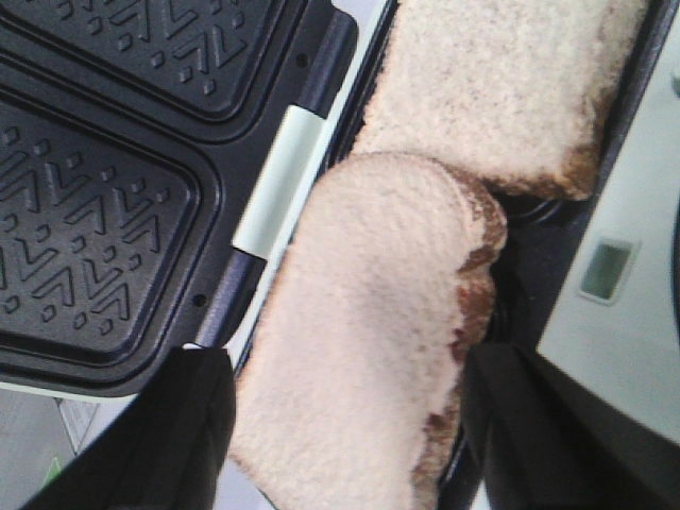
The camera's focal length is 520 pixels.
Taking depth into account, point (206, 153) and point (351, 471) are 6.1 inches apart.
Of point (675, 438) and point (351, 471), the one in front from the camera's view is point (675, 438).
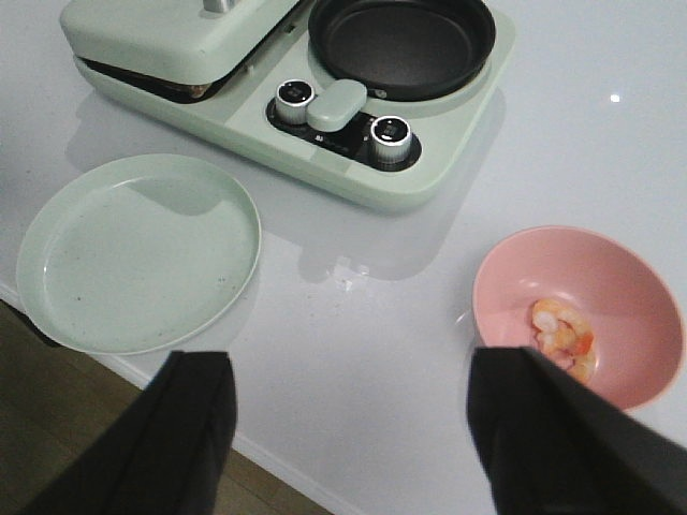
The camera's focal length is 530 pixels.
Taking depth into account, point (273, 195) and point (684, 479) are 16.5 inches apart.
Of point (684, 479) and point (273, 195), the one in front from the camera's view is point (684, 479).
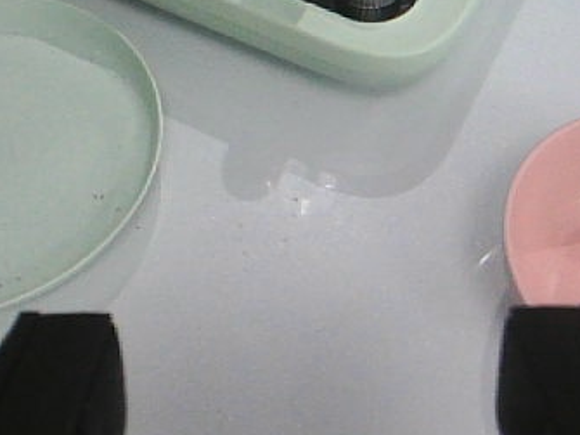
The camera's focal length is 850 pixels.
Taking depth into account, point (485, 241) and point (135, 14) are 9.0 inches apart.
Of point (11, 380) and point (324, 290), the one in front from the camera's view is point (11, 380).
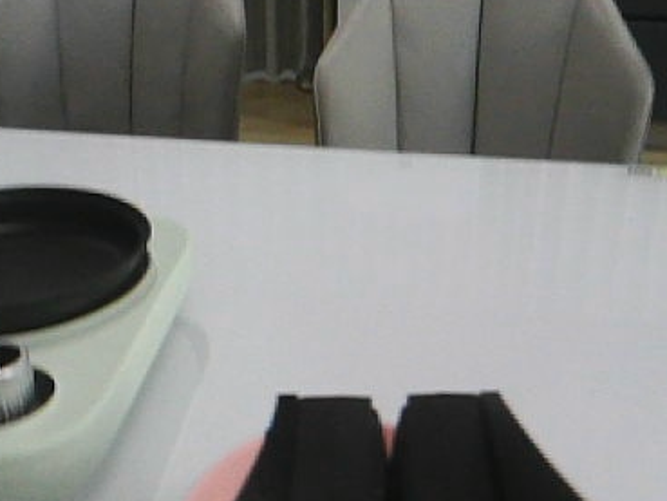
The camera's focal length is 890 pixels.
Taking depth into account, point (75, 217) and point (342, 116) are 28.5 inches apart.
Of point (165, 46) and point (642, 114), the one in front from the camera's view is point (642, 114).
